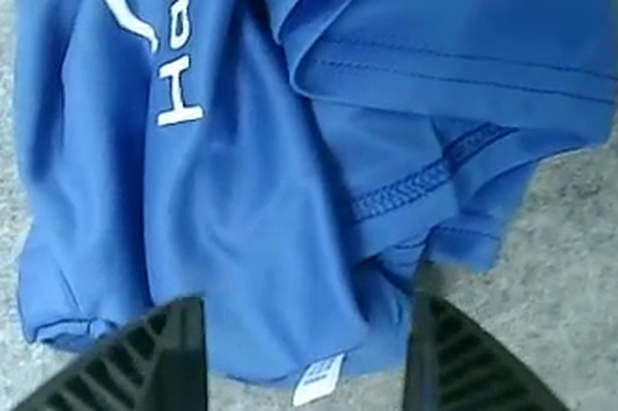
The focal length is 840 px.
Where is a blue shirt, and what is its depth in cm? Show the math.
Pixel: (310, 105)
Opposite edges: (14, 102), (615, 102)
Size in pixels = 615 - 14 = 601 px
Physical size ≈ 17.8 cm
Depth = focal length × physical size / size in pixels = 840 × 17.8 / 601 = 24.9 cm
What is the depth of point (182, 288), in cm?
25.2
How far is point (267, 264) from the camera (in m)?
0.24
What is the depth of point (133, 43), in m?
0.26
